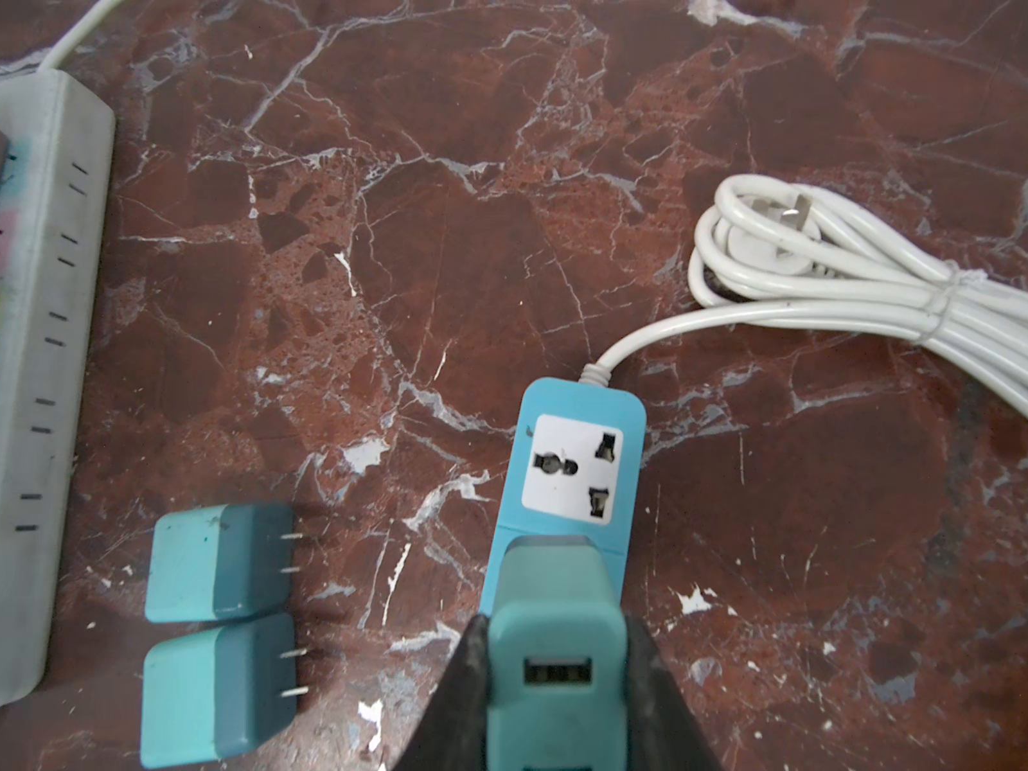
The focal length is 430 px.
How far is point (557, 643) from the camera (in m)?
0.080
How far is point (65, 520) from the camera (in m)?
0.211
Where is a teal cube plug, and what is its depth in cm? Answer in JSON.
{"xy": [222, 550], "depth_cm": 17.3}
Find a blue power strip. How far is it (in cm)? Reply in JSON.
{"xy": [577, 493], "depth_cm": 16.2}
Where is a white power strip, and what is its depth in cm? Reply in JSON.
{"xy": [38, 301], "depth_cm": 21.3}
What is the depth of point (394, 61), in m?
0.260
